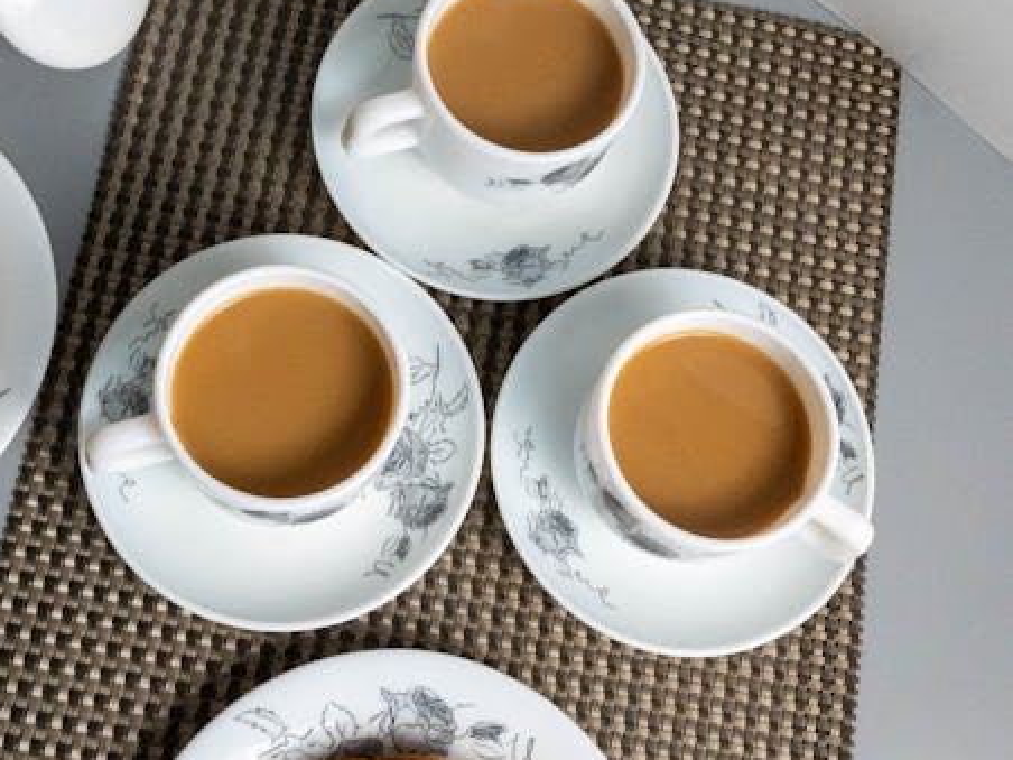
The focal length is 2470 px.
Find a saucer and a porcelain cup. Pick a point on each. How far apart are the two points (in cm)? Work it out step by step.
Saucer: at (330, 543), depth ~ 87.8 cm
Porcelain cup: at (162, 431), depth ~ 82.5 cm
Difference in the image plane ~ 6.8 cm
Depth difference = 87.8 - 82.5 = 5.3 cm
Distance = sqrt(difference in the image plane**2 + depth difference**2) = sqrt(6.8**2 + 5.3**2) = 8.6 cm
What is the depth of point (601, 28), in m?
0.886
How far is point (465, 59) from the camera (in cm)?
87.7
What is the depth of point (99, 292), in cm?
92.1
